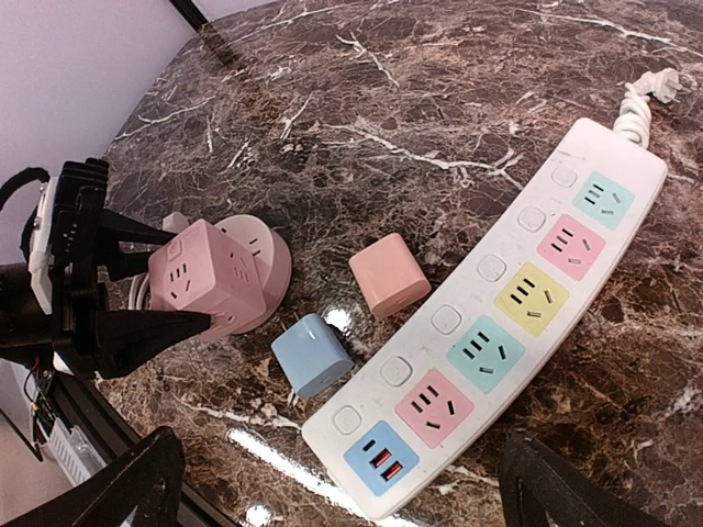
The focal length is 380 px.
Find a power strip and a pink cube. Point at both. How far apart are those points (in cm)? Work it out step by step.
Power strip: pixel (450, 372), depth ~ 19.9 cm
Pink cube: pixel (391, 280), depth ~ 24.2 cm
Difference in the image plane ~ 5.8 cm
Depth difference = 24.2 - 19.9 = 4.3 cm
Total distance = sqrt(difference in the image plane**2 + depth difference**2) = sqrt(5.8**2 + 4.3**2) = 7.2 cm
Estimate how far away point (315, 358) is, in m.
0.24
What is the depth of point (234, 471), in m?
0.26
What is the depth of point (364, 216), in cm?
30.4
